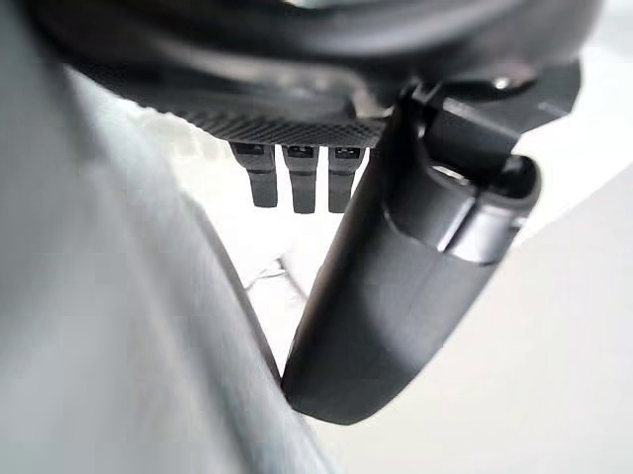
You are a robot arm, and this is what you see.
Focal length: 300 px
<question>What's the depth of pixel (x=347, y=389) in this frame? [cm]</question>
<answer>8.9</answer>
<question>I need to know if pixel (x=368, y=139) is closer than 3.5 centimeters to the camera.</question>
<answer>no</answer>
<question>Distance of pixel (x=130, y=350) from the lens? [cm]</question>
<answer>6.3</answer>
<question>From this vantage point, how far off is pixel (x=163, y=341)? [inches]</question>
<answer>2.6</answer>
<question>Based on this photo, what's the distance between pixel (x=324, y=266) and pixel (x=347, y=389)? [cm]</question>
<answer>3.9</answer>
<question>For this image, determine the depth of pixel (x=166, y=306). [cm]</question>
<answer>6.8</answer>
